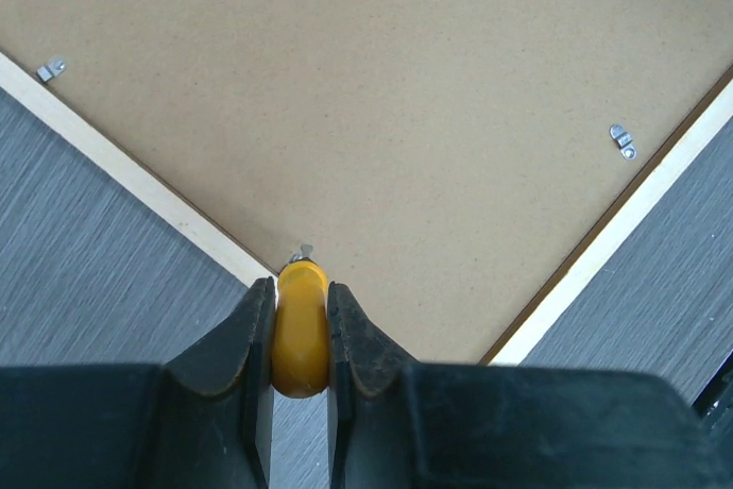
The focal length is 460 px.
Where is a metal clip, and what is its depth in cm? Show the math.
Position in the image: (620, 137)
Edge pixels: (615, 125), (634, 158)
Size in the image = sqrt((634 - 615)^2 + (158 - 125)^2) = 38 px
Real size ≈ 2.3 cm
Depth = focal length * real size / size in the image = 460 * 2.3 / 38 = 27.8 cm
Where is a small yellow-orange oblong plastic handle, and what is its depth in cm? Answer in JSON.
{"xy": [302, 329], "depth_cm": 11.6}
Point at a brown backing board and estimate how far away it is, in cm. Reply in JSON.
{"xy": [374, 119], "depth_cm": 26.2}
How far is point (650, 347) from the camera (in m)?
0.289
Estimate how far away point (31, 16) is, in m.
0.251
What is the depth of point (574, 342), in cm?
28.7
